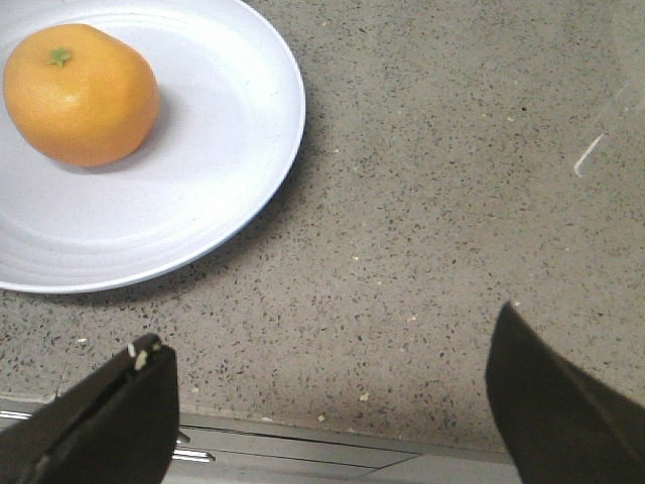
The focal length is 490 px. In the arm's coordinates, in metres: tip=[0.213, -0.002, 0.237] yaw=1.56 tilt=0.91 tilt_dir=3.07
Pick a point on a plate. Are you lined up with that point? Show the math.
Plate: at (124, 222)
Spot straight below the gripper: (314, 448)
Gap right in the image ≈ -0.102 m
Gap up in the image ≈ 0.113 m
Image right, in the arm's axes = (cos(yaw), sin(yaw)) = (cos(1.56), sin(1.56)) = (0.011, 1.000)
Image up, in the arm's axes = (-sin(yaw), cos(yaw)) = (-1.000, 0.011)
Move = gap right × image right + gap up × image up = -0.102 × (0.011, 1.000) + 0.113 × (-1.000, 0.011) = (-0.114, -0.101) m
Goal = tip + move = (0.213, -0.002) + (-0.114, -0.101) = (0.099, -0.103) m
Length of the move = √((-0.114)² + (-0.101)²) = 0.152 m
Lined up (within 0.02 m)? 0.152 ≥ 0.02, so no
